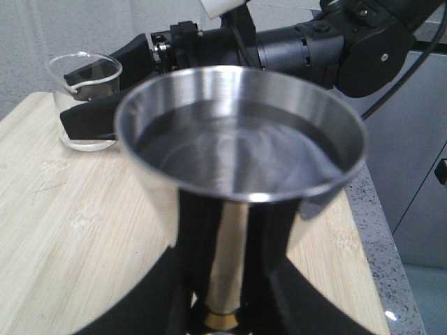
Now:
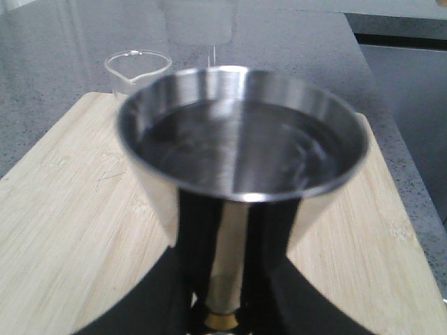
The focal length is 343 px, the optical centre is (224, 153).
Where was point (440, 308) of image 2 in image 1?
[380, 321]
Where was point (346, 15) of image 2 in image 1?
[312, 11]
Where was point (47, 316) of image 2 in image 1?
out of view
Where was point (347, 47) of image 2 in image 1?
hidden
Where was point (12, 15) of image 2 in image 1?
out of view
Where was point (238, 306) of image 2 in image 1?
on the gripper
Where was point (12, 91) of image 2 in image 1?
out of view
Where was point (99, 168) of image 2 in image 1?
[38, 178]
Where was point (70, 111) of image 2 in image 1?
[12, 113]
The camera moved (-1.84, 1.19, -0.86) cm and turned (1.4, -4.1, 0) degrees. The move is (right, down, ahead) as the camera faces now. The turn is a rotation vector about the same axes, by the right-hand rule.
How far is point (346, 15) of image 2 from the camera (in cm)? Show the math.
In image 1: (312, 11)
Lens distortion: small
Corrected for the turn = (312, 11) rotated by (-1.4, 4.1, 0) degrees = (338, 18)
Disparity in x = 338 - 346 = -8 px, too small to triangulate
Estimated depth ≈ 69.1 cm
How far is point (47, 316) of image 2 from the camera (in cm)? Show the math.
In image 1: out of view, so can't triangulate
Estimated depth ≈ 16.5 cm
